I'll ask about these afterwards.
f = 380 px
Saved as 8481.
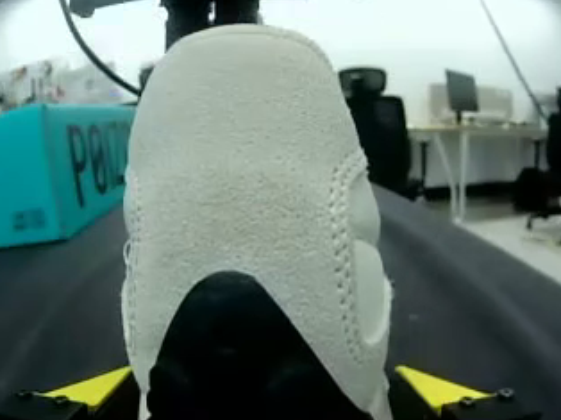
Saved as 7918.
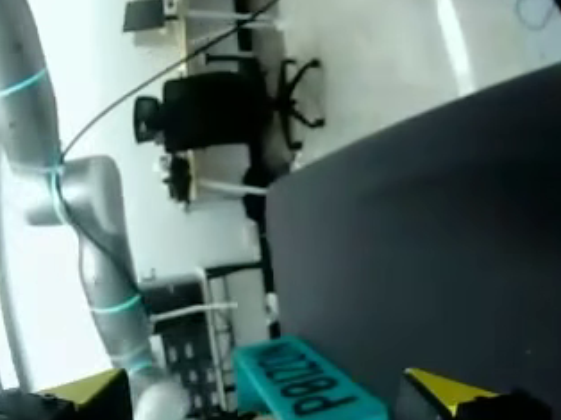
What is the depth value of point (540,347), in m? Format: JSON {"value_m": 0.26}
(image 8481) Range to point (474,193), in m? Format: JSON {"value_m": 3.43}
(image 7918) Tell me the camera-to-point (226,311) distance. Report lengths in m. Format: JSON {"value_m": 3.18}
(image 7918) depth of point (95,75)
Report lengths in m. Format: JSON {"value_m": 2.92}
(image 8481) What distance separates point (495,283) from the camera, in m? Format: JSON {"value_m": 0.20}
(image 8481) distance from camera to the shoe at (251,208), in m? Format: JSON {"value_m": 0.08}
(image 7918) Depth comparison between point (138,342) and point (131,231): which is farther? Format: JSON {"value": "point (131,231)"}
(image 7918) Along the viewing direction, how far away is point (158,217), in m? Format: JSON {"value_m": 2.99}
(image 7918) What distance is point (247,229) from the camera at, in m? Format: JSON {"value_m": 3.26}
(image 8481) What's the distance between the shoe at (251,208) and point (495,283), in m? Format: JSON {"value_m": 0.19}
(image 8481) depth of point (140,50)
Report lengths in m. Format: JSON {"value_m": 2.78}
